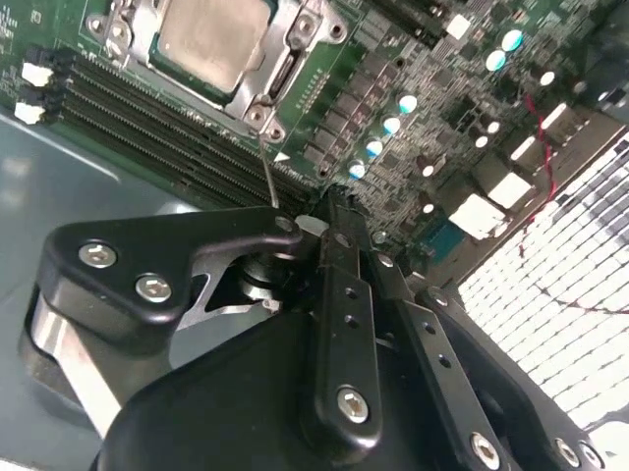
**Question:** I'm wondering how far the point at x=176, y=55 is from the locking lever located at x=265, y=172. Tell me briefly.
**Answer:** I get 6.8 cm.

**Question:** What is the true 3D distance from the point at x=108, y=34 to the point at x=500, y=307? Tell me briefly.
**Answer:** roughly 21.2 cm

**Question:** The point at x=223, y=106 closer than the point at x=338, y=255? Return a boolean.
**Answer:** false

